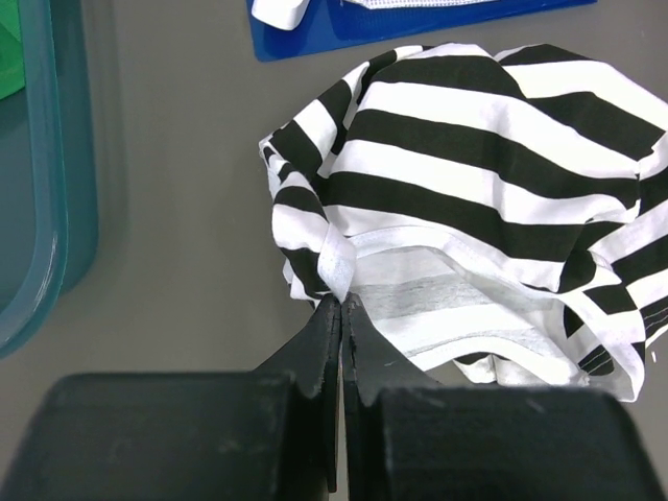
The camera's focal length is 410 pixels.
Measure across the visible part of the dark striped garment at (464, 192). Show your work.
True size ≈ 20.4 cm
Edge pixels: (462, 370), (466, 45)
Size in the image = √((466 − 462)² + (370 − 45)²) = 325 px
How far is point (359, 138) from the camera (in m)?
0.23
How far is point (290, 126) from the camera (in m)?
0.24
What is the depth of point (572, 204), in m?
0.21
